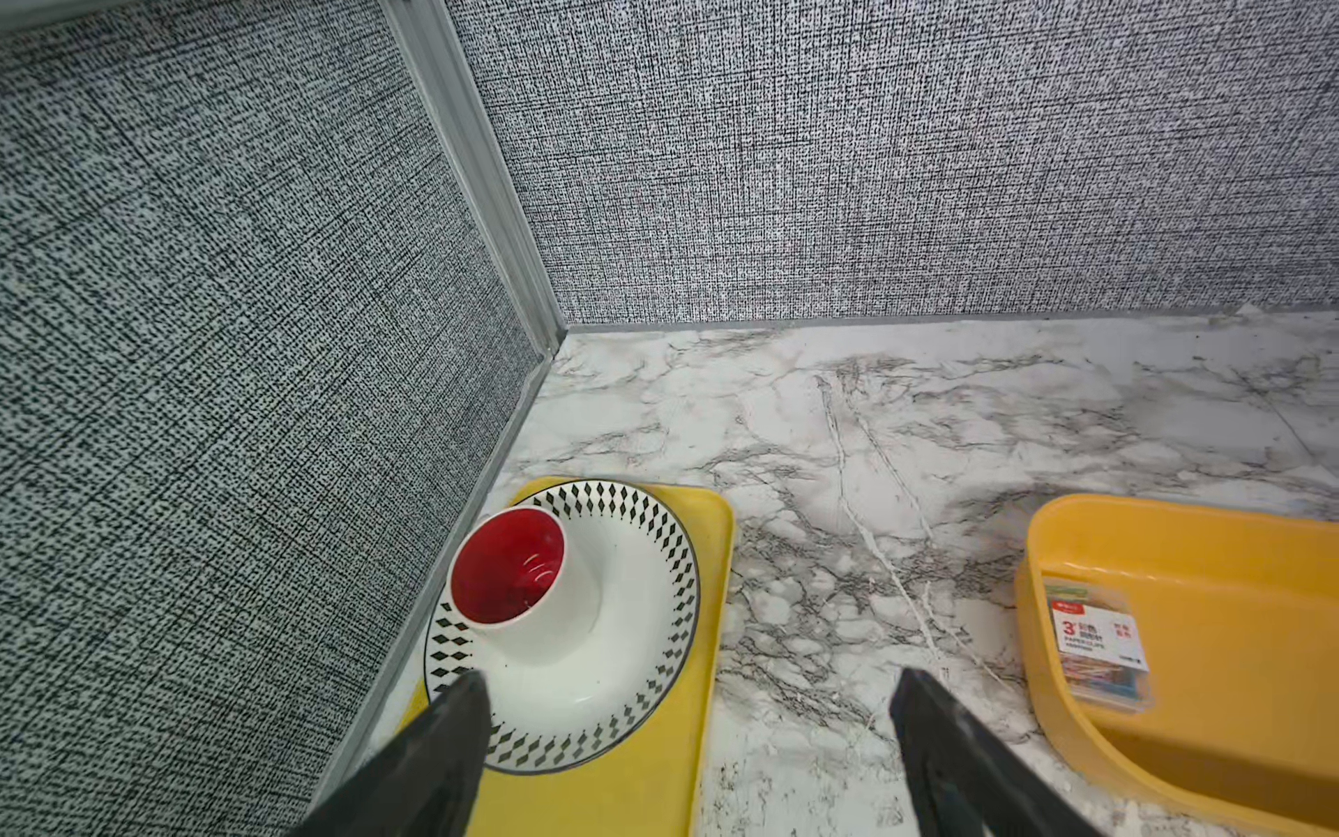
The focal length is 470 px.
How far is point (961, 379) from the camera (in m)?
0.466
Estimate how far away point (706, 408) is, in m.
0.490
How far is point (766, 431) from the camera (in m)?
0.458
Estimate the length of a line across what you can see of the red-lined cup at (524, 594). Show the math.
Real span ≈ 10.2 cm
Endpoints: (481, 522), (562, 656)
Span in the image = √((562 − 481)² + (656 − 522)²) = 157 px
